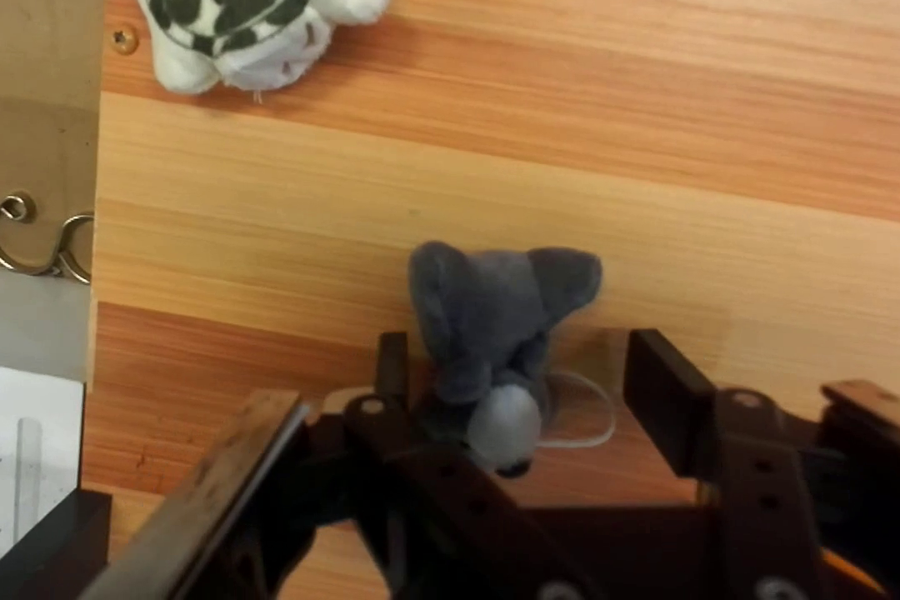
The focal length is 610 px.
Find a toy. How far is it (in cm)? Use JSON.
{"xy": [495, 297], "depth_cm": 15.6}
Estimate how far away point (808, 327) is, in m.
0.171
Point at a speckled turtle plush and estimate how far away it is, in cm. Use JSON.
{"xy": [247, 44], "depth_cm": 14.5}
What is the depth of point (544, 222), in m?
0.172
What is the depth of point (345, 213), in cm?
17.7
